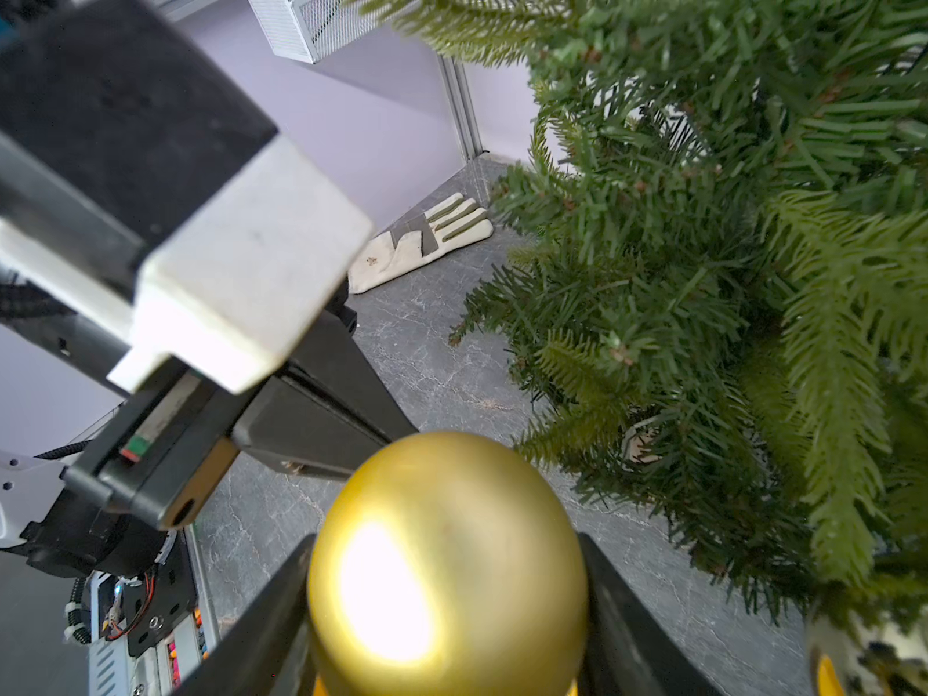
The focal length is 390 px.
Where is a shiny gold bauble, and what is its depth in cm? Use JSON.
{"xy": [450, 583], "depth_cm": 6.4}
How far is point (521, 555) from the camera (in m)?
0.067
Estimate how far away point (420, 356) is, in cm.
51.8
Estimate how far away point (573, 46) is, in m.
0.088
